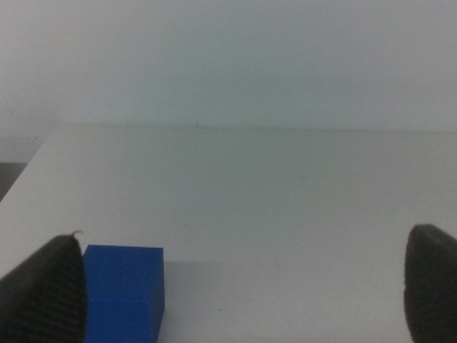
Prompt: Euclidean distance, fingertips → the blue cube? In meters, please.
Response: about 0.225 m

